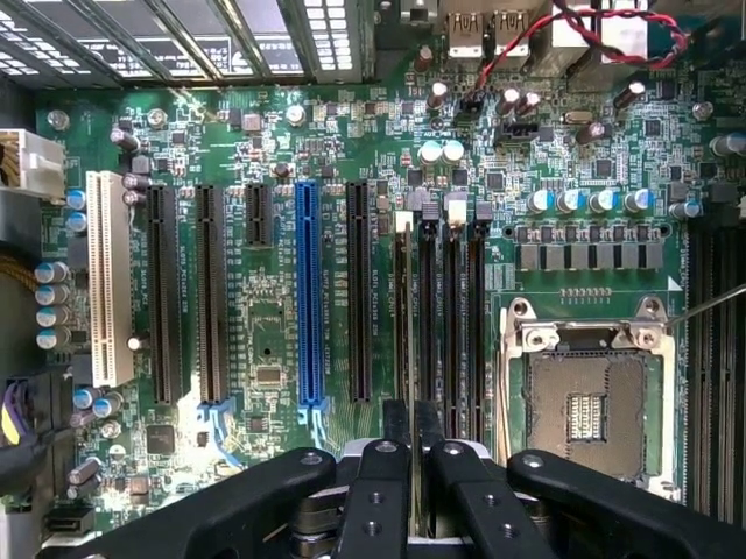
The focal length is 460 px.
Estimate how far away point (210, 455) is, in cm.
19.5
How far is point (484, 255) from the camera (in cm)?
19.0
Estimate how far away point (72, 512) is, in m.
0.191
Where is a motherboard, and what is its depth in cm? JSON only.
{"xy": [291, 259], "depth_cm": 19.2}
